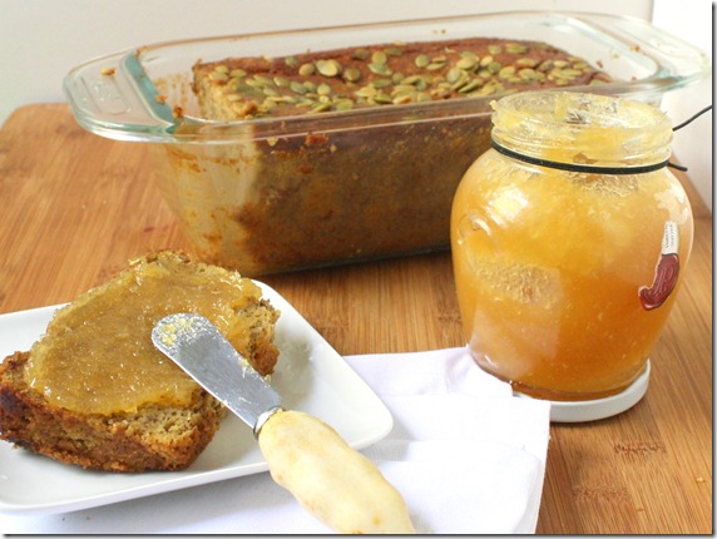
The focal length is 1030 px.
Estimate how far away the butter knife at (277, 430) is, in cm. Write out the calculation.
Opposite edges: (159, 319), (406, 533)
Physical size across the view ≈ 10.6 cm
Size in the image = √((406 − 159)² + (533 − 319)²) = 327 px
Distance from the camera = focal length × physical size / size in the image = 1030 × 10.6 / 327 = 33.4 cm
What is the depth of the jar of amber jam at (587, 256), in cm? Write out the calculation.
Opposite edges: (566, 91), (566, 421)
Physical size across the view ≈ 12.8 cm
Size in the image = 421 − 91 = 330 px
Distance from the camera = focal length × physical size / size in the image = 1030 × 12.8 / 330 = 40.0 cm
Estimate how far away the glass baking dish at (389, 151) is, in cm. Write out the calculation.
Opposite edges: (72, 115), (710, 62)
Physical size across the view ≈ 31.4 cm
Size in the image = √((710 − 72)² + (115 − 62)²) = 640 px
Distance from the camera = focal length × physical size / size in the image = 1030 × 31.4 / 640 = 50.5 cm
